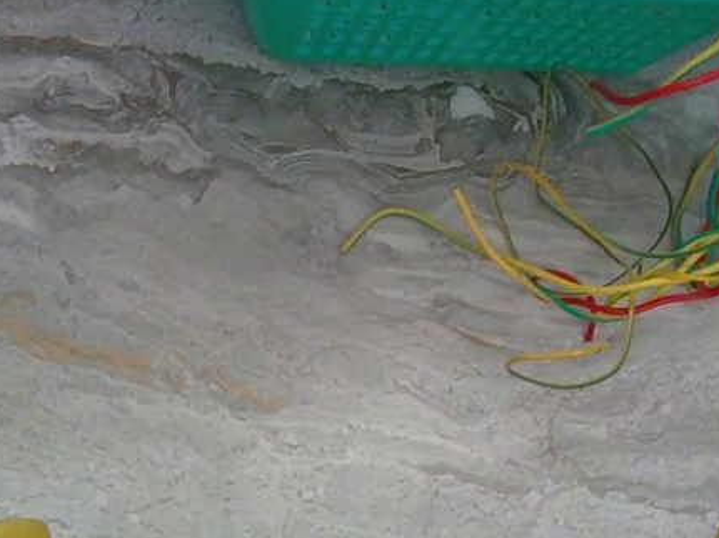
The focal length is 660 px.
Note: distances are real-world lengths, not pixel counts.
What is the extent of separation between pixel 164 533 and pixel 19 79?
0.186m

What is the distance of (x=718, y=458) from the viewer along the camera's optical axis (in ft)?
0.929

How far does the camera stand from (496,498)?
0.255 m

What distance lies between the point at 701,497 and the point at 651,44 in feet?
0.661

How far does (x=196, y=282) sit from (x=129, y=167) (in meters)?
0.054

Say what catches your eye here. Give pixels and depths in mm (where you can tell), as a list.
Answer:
- teal basket [497,4]: 240 mm
- cables [698,230]

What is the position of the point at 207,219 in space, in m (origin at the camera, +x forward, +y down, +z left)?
(0.265, -0.020, 0.061)

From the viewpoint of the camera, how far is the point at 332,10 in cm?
24.4

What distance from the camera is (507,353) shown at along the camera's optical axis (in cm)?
27.6

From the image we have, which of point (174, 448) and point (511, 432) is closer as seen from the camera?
point (174, 448)

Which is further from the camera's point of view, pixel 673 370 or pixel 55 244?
pixel 673 370

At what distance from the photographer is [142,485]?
0.751ft

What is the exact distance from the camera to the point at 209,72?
285 millimetres

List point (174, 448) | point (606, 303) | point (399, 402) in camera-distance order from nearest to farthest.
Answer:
point (174, 448)
point (399, 402)
point (606, 303)

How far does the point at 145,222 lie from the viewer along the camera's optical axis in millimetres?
259

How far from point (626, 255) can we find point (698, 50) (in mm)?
137

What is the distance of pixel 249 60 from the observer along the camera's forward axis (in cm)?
29.2

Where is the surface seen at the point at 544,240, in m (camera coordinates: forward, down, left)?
(0.297, -0.013, -0.084)
